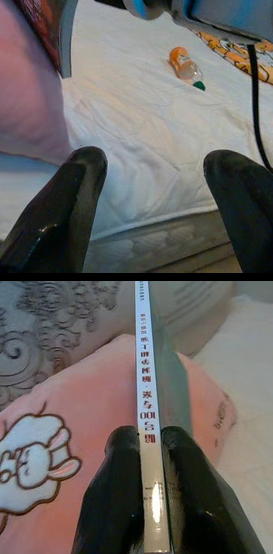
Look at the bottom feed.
From where this photo was taken, how far away is the thin book at (146, 364), in cm? A rough figure will do.
=> The camera is separated from the thin book at (146, 364) by 12 cm.
how far away is the spot at (87, 497) from the camera in this shot
In cm, please. A rough figure will do.
=> The z-distance from the camera to the spot at (87, 497) is 7 cm.
The spot at (104, 368) vs the spot at (176, 299): is the first one farther from the camera? (Y/N)
=> N
Which object has the greater depth, the spot at (192, 377) or the spot at (269, 377)?
=> Of the spot at (192, 377) and the spot at (269, 377), the camera is farther from the spot at (269, 377).
The spot at (129, 462) or the spot at (214, 416), which one's closer?
=> In the depth comparison of the spot at (214, 416) and the spot at (129, 462), the closer one is the spot at (129, 462).
how far between the spot at (192, 377) and the thin book at (146, 364)
In cm, please. A rough figure will do.
=> As the crow flies, the spot at (192, 377) to the thin book at (146, 364) is 23 cm.
